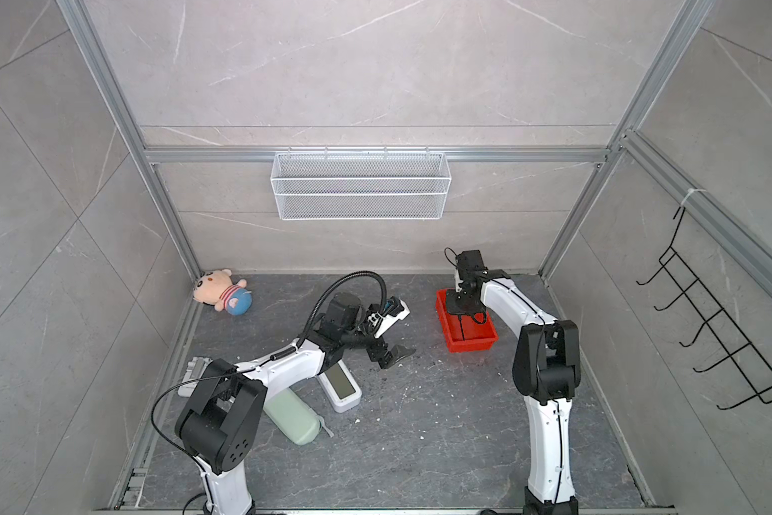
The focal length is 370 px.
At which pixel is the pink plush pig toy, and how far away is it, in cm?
(218, 289), 109.0 cm
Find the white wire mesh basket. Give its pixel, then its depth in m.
(303, 191), 0.902 m
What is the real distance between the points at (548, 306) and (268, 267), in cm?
92.6
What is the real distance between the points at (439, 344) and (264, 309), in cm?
54.4
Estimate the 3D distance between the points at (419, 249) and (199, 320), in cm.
73.3
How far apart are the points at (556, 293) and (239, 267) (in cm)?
108.7
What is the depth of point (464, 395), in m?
0.957
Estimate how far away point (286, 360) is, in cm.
59.1
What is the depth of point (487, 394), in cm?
95.5
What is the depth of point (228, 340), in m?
1.064
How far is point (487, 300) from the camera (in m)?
0.778
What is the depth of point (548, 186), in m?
1.037
